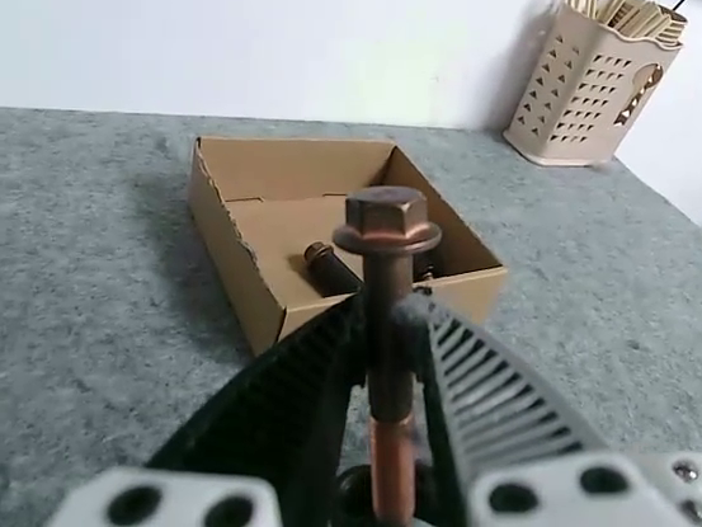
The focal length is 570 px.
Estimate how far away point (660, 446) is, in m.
0.337
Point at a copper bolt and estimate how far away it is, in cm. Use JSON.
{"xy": [387, 299], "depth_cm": 11.2}
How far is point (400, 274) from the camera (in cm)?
10.8
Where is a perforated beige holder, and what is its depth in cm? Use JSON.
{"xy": [592, 69], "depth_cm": 56.0}
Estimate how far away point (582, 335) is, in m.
0.399
